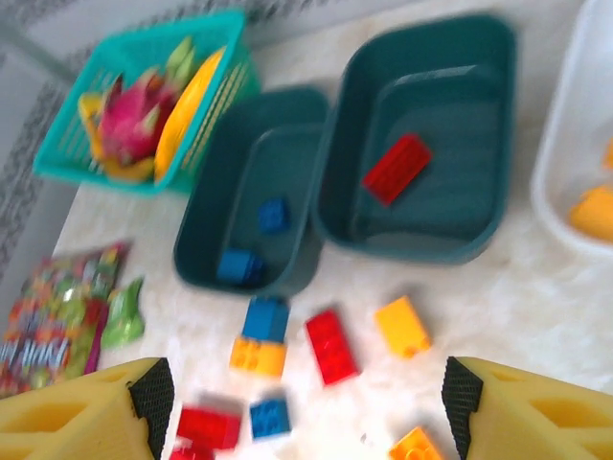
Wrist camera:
If the picture were rotated 90 degrees clockwise, would the small blue brick seen at (266, 313) appear below or above the orange-yellow brick seen at (398, 323)?
Above
Should I advise someone starting from the small blue brick seen at (266, 313) to search to the right in the image for the orange-yellow brick seen at (398, 323)?
Yes
